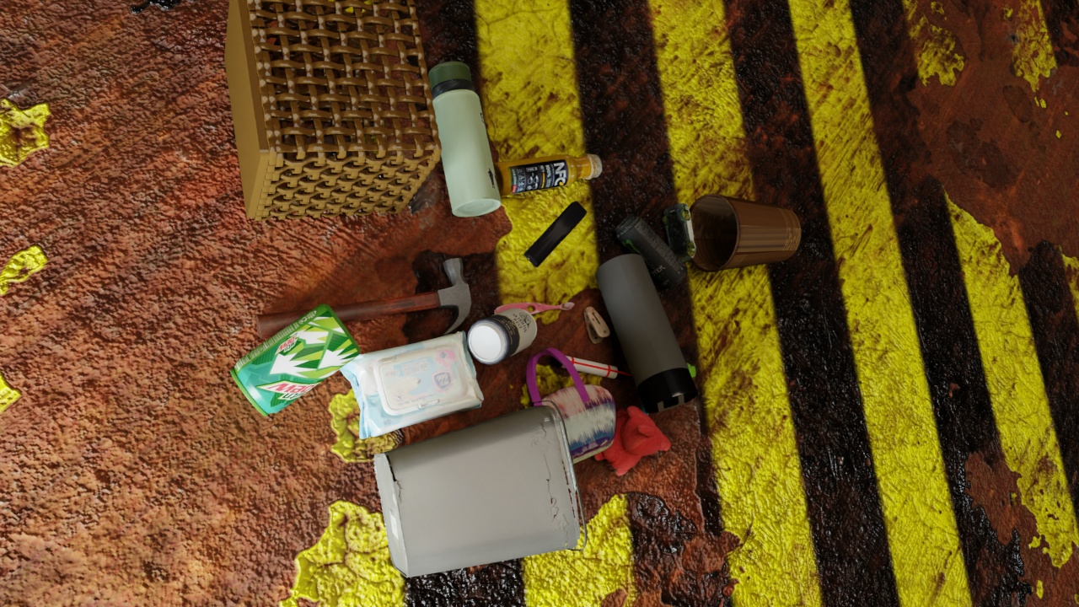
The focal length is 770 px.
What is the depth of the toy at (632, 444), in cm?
115.0
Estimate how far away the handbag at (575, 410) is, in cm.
113.7
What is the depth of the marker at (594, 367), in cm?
121.1
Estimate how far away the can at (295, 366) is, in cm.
98.7
